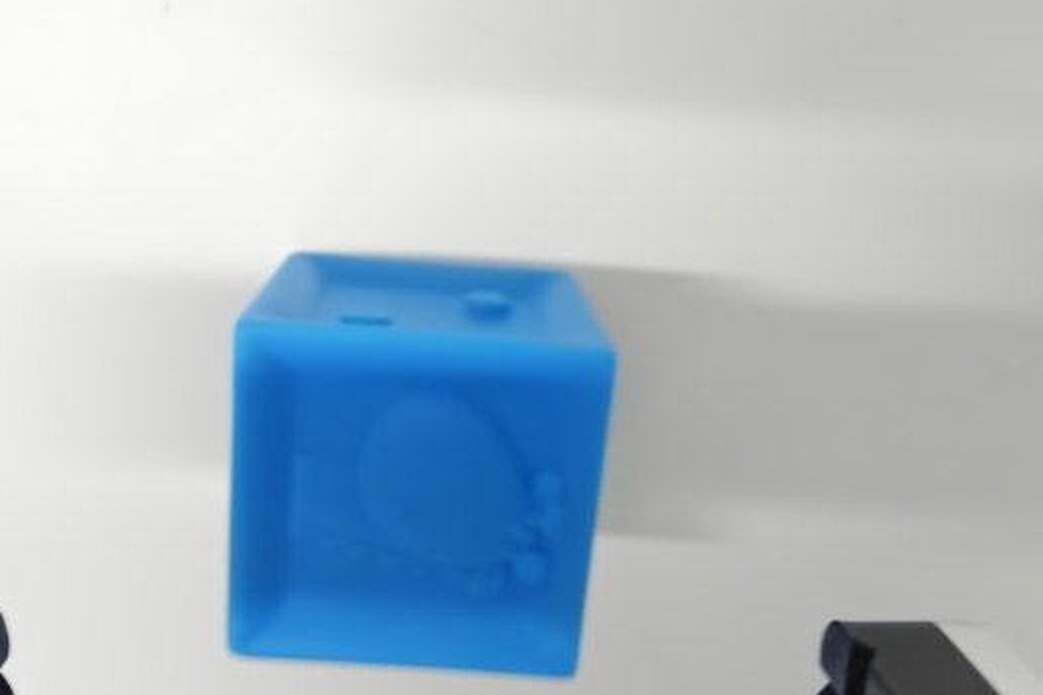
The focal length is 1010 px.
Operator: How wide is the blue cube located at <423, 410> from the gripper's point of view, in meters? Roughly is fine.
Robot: Roughly 0.05 m.
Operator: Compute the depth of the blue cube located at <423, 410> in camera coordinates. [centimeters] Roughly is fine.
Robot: I'd estimate 14 cm.
